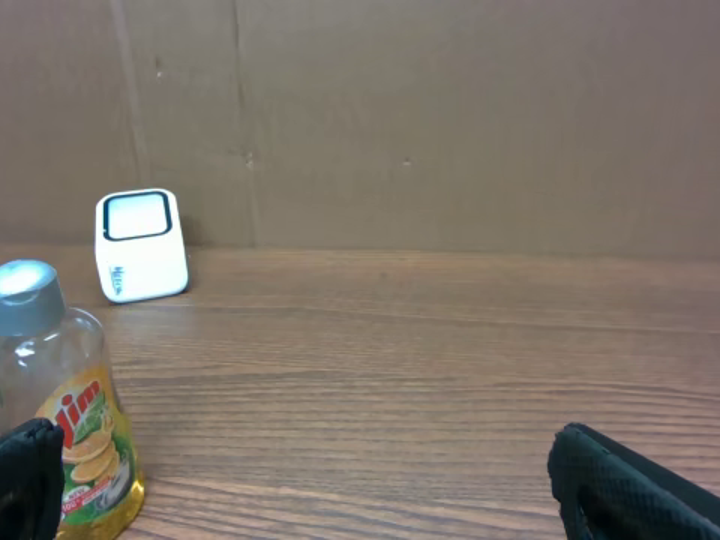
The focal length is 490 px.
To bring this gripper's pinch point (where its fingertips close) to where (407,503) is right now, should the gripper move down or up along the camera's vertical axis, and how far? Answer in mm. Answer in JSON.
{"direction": "down", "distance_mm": 107}

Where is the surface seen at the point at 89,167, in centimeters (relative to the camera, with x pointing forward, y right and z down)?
(61.3, -35.8, -13.6)

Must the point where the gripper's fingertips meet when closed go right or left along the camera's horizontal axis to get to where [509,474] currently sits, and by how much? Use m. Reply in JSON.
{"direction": "right", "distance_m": 0.103}

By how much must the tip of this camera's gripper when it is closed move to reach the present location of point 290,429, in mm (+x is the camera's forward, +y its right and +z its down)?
(254, -43, 81)

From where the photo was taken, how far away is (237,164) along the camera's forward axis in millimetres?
601

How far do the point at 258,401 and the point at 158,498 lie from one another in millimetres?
103

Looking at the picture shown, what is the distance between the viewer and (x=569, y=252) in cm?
62.8

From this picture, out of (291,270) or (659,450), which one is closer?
(659,450)

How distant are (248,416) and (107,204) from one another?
0.33 m

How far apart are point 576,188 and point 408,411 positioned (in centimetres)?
37.1

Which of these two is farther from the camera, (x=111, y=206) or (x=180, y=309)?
(x=111, y=206)

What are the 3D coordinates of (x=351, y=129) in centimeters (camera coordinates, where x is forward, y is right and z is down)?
(57.6, -1.1, -16.6)

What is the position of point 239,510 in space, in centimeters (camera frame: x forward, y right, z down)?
(28.7, -7.3, 14.5)

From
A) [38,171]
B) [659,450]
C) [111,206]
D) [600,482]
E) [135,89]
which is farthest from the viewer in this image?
[38,171]

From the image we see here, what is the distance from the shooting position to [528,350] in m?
0.44

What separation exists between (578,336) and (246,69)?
45.0cm

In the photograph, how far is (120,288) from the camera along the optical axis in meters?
0.49

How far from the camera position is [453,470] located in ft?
1.05

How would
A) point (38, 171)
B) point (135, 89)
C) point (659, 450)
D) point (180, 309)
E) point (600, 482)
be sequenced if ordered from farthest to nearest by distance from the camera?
1. point (38, 171)
2. point (135, 89)
3. point (180, 309)
4. point (659, 450)
5. point (600, 482)

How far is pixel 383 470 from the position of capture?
31.9 centimetres

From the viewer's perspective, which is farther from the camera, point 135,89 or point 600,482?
point 135,89

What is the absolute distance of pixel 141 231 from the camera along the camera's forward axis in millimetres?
508

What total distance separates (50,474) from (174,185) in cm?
58.6

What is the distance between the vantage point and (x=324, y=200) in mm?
616

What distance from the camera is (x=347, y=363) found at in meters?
0.42

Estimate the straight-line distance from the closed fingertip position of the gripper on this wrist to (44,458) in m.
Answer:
0.05
